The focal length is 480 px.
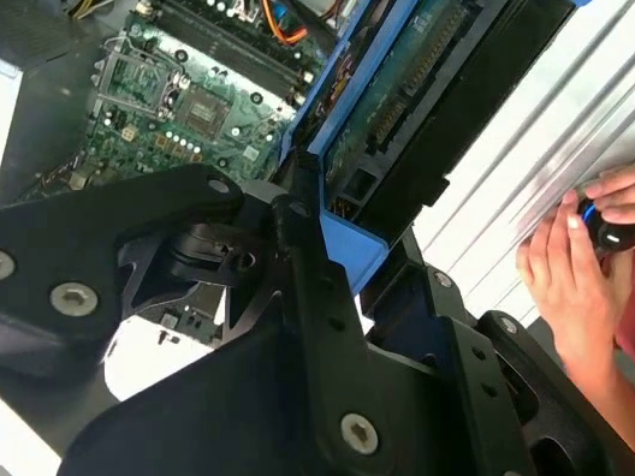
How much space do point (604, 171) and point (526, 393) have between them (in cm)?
45.1

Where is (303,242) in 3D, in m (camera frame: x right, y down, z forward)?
(-0.003, 0.001, 0.099)

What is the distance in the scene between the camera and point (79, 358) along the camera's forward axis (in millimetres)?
64

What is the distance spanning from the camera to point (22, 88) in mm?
299

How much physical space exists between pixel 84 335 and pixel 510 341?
3.56 inches

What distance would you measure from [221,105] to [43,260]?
0.391m

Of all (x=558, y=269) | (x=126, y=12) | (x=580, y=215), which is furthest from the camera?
(x=558, y=269)

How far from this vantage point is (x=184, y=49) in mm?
413

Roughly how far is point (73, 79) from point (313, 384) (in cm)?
38.9

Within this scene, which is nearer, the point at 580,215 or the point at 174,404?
the point at 174,404

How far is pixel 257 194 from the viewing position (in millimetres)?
119

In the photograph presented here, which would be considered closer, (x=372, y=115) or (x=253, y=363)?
(x=253, y=363)

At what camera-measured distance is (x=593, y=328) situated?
50.8 cm

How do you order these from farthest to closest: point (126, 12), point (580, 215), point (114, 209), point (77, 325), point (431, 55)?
1. point (580, 215)
2. point (126, 12)
3. point (431, 55)
4. point (114, 209)
5. point (77, 325)

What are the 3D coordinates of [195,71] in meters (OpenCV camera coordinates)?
(-0.109, -0.149, 0.422)

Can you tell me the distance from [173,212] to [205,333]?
326 millimetres

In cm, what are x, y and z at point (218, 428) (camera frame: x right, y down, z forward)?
(-1.3, 2.5, 6.4)

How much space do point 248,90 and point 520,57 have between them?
0.355 metres

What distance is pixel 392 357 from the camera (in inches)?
3.53

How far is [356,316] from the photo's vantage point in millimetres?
84

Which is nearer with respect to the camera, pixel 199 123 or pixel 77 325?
pixel 77 325

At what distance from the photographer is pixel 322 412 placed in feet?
0.209

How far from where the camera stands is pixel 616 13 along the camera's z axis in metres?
0.401
